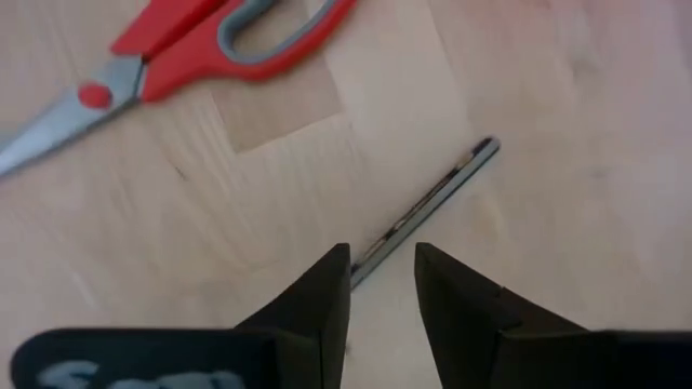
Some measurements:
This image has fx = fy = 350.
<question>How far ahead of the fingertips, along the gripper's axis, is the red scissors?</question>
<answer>Approximately 4.4 cm.</answer>
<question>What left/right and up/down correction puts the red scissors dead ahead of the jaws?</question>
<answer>You'd go 7.5 cm to the left and 6.1 cm up.</answer>
